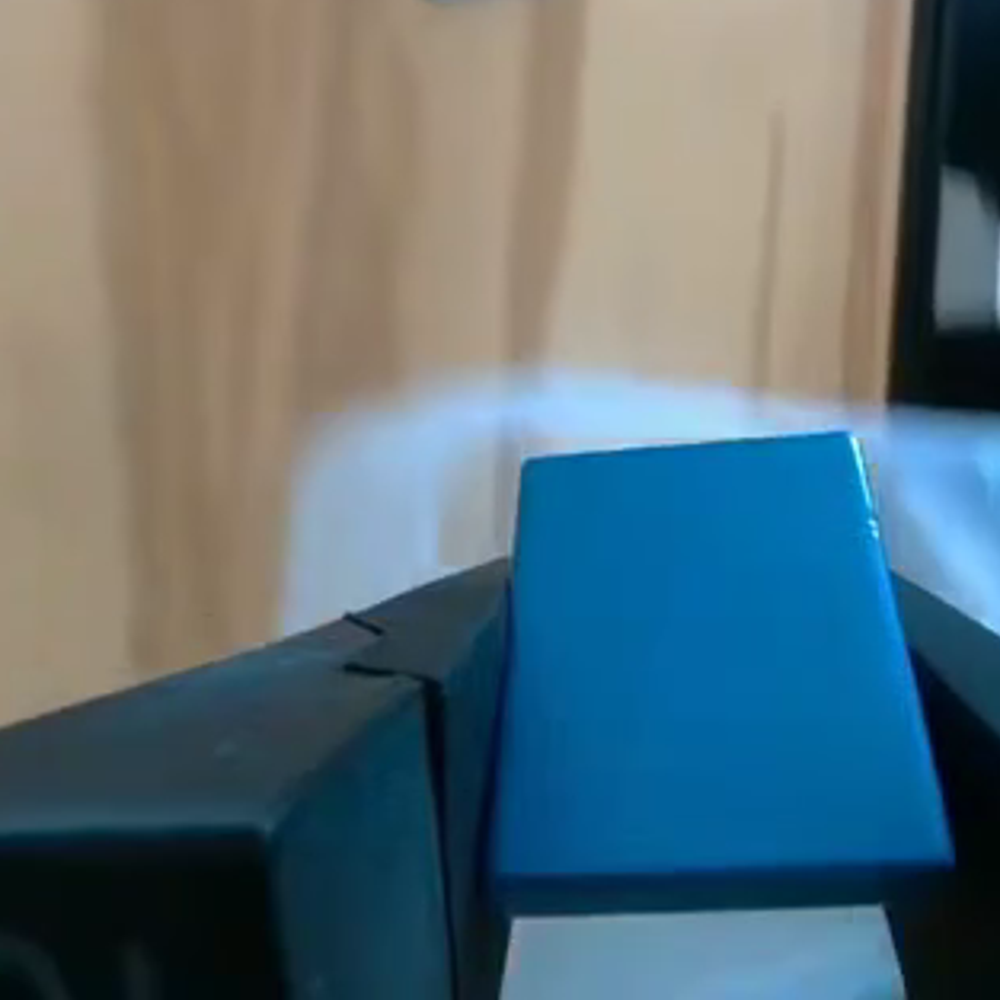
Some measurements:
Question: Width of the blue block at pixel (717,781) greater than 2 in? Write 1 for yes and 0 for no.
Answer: 0

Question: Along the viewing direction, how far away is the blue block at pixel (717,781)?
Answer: The depth is 7 cm.

